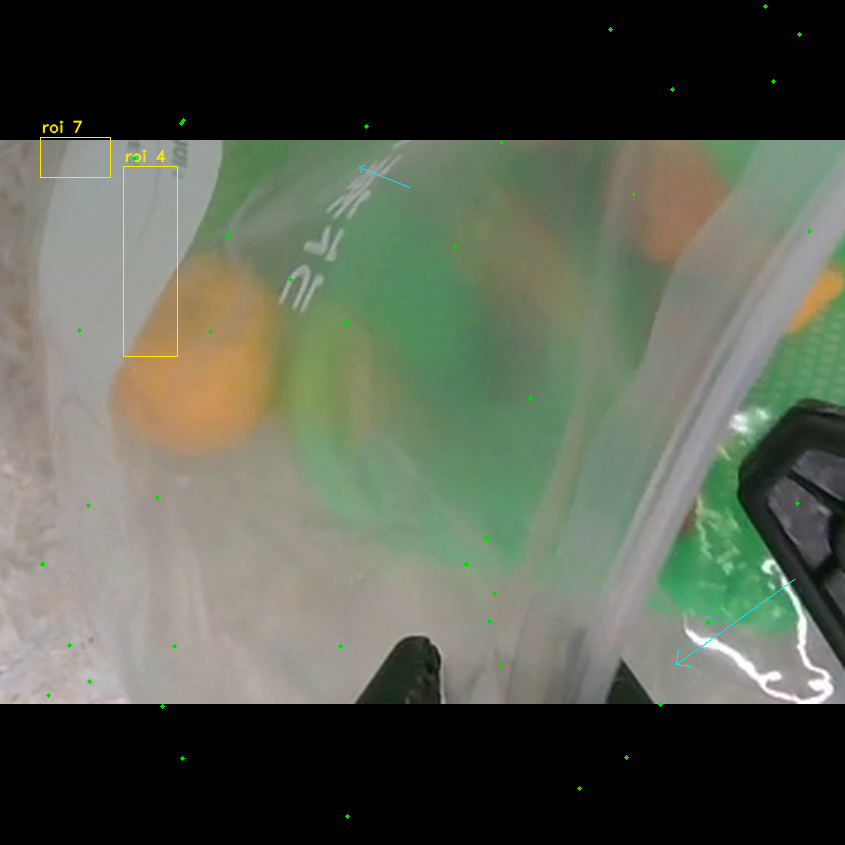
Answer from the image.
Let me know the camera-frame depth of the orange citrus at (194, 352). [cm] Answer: 32.8 cm
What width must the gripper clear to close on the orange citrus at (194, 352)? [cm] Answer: 5.4 cm
